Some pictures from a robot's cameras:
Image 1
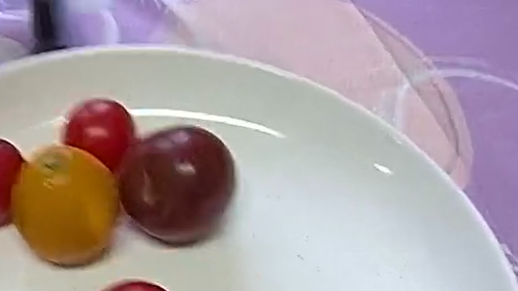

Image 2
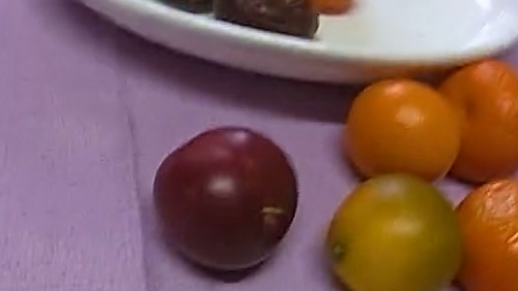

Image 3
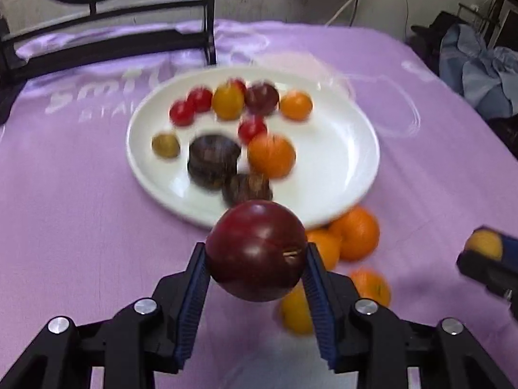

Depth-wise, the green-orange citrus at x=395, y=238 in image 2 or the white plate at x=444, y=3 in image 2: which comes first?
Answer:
The green-orange citrus.
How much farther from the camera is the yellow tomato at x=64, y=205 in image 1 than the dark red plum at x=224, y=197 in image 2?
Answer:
3.7 cm.
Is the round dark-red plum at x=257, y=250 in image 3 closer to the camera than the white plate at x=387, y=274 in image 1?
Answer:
Yes.
